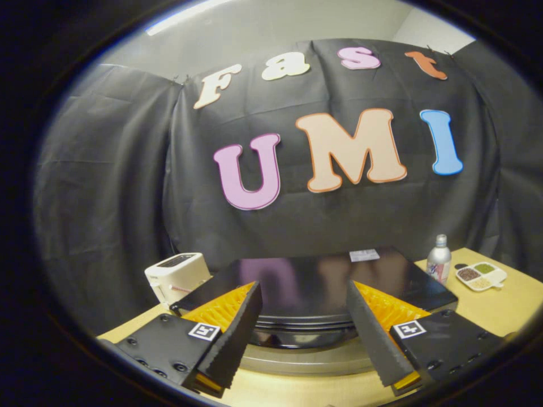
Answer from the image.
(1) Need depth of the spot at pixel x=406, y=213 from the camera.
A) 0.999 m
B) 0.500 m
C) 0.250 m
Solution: B
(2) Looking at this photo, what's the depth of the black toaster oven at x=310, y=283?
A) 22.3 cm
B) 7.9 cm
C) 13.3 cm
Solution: A
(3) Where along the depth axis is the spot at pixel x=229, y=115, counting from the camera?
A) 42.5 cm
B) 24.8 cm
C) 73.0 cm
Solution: C
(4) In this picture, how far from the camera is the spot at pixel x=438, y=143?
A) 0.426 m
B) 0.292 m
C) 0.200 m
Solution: A
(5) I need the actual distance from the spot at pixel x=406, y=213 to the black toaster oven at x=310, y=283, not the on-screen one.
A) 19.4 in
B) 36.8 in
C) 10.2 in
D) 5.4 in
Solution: A
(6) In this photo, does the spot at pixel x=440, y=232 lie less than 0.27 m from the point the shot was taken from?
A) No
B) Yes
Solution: A
